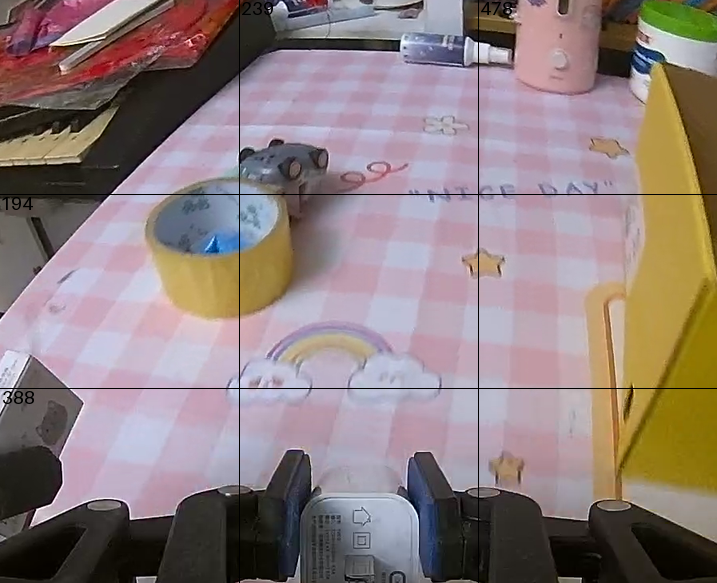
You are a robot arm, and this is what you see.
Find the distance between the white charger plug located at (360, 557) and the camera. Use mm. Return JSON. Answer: {"value_mm": 101}
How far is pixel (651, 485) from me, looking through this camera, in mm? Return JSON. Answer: {"value_mm": 238}
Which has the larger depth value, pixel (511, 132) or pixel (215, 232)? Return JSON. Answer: {"value": "pixel (511, 132)"}
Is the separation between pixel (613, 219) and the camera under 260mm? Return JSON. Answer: {"value": false}
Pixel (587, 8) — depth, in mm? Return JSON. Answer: {"value_mm": 490}
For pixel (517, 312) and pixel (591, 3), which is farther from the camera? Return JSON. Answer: {"value": "pixel (591, 3)"}
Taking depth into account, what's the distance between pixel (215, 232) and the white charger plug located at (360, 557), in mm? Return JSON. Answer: {"value_mm": 316}
